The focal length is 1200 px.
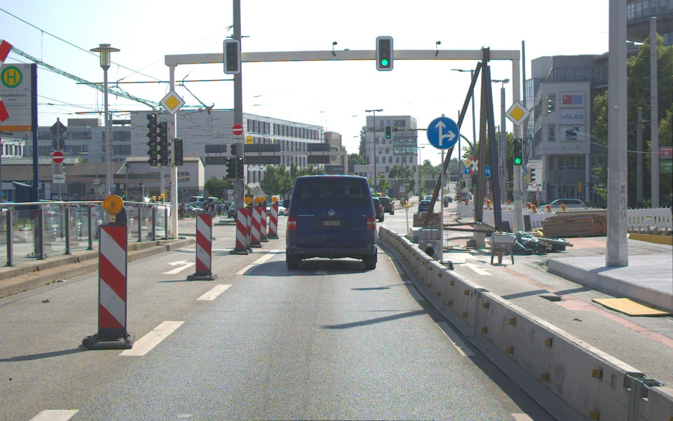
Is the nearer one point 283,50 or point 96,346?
point 96,346

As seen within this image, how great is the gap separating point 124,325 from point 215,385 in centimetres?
269

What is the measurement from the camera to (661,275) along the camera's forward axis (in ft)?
65.0

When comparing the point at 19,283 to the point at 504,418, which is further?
the point at 19,283

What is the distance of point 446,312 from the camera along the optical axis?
51.0 feet

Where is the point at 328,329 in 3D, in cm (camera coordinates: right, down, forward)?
(-6, 137, 1344)

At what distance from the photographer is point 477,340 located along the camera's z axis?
1236cm

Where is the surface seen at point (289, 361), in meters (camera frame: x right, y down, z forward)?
(-0.40, 1.40, 10.88)

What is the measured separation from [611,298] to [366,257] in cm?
636

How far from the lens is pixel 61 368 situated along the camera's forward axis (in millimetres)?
10506

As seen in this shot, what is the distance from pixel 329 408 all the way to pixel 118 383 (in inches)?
79.4

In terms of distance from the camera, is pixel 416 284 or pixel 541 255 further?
pixel 541 255

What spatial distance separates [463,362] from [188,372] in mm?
2490

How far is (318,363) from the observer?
10876mm

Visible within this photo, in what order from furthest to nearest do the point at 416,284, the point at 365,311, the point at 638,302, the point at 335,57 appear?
1. the point at 335,57
2. the point at 416,284
3. the point at 638,302
4. the point at 365,311

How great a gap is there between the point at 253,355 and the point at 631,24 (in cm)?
1320

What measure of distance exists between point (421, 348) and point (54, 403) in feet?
14.4

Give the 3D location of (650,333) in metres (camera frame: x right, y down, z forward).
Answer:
(3.70, 1.47, 14.04)

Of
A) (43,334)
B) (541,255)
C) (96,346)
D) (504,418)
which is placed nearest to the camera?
(504,418)

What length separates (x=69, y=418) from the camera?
26.5ft

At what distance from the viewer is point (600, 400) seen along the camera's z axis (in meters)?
7.28

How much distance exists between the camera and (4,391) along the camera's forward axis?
9193 mm

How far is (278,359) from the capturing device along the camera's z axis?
36.1 ft
